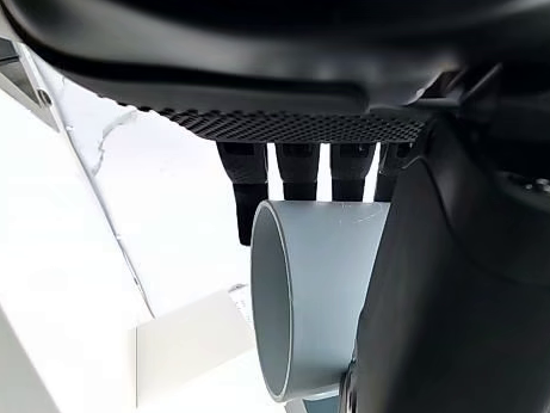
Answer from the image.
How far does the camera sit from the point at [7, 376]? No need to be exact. About 25cm.
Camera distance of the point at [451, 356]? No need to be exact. About 6cm.
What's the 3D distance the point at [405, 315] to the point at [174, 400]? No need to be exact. About 42cm.
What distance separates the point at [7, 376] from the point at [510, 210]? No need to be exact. About 30cm.
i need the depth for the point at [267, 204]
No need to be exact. About 15cm.
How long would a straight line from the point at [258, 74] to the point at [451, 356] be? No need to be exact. About 6cm.
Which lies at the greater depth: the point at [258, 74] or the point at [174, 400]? The point at [174, 400].
